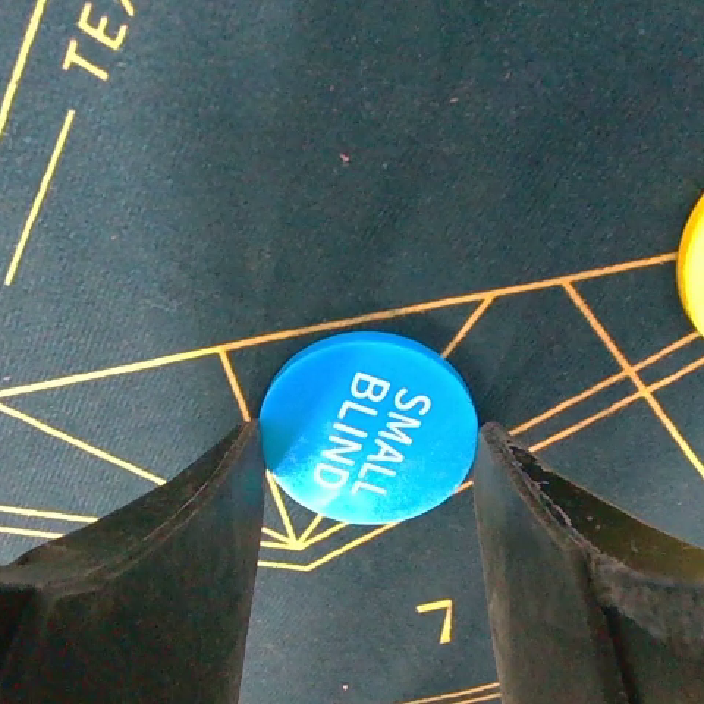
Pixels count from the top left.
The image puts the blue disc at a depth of 14.1 cm.
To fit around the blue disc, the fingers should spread 4.9 cm.
